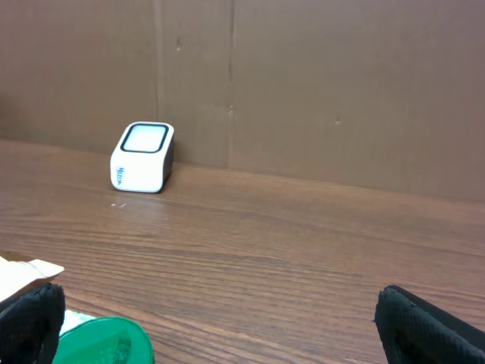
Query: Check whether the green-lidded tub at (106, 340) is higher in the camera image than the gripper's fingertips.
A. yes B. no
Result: B
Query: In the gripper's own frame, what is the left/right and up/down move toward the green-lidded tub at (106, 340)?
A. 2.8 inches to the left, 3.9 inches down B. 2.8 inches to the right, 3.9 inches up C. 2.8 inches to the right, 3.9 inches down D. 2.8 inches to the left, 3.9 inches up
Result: A
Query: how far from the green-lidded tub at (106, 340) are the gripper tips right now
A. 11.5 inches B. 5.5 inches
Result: B
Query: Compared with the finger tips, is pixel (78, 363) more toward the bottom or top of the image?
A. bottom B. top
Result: A
